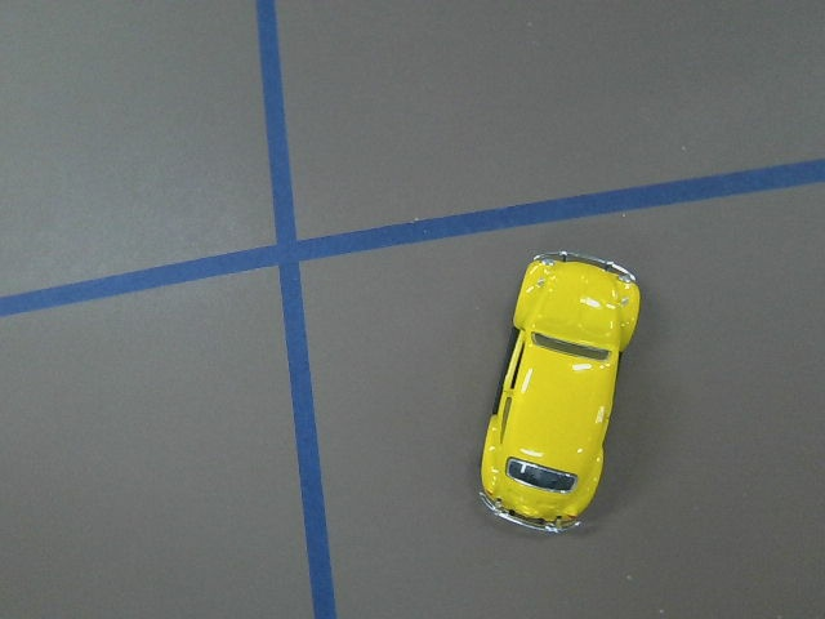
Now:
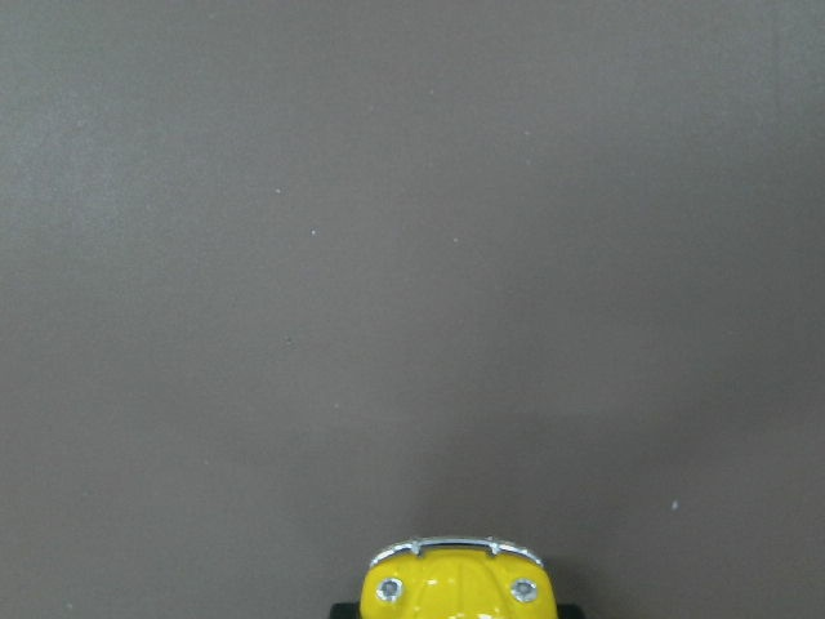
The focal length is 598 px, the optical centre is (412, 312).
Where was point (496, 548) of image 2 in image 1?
moved
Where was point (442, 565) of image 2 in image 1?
moved
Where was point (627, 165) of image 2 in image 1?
out of view
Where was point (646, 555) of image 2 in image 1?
out of view
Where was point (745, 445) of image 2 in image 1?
out of view
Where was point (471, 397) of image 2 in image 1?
out of view
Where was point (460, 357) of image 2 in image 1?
out of view
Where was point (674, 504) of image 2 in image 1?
out of view
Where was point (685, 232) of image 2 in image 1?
out of view
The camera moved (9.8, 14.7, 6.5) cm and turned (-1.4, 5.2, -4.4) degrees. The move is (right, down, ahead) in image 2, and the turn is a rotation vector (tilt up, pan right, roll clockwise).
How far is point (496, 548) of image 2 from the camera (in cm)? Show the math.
In image 1: it moved, so can't triangulate
Estimated depth ≈ 14.1 cm
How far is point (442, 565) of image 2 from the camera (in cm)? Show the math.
In image 1: it moved, so can't triangulate
Estimated depth ≈ 13.5 cm
